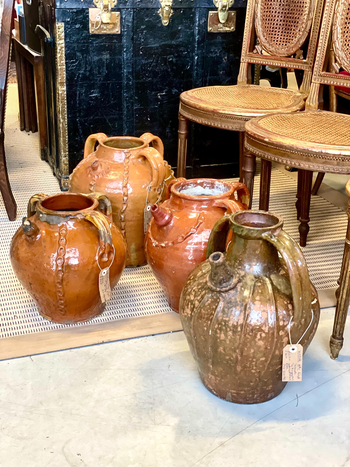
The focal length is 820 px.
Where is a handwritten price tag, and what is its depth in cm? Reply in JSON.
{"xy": [292, 363], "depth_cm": 159.4}
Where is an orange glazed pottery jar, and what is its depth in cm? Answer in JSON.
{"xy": [187, 229], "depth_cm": 188.0}
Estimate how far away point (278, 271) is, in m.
1.618
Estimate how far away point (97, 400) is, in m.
1.691
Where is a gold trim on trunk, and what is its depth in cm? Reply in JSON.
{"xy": [62, 98], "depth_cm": 253.7}
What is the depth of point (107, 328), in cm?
192.6
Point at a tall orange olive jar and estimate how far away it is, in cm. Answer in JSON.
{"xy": [125, 181], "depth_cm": 206.3}
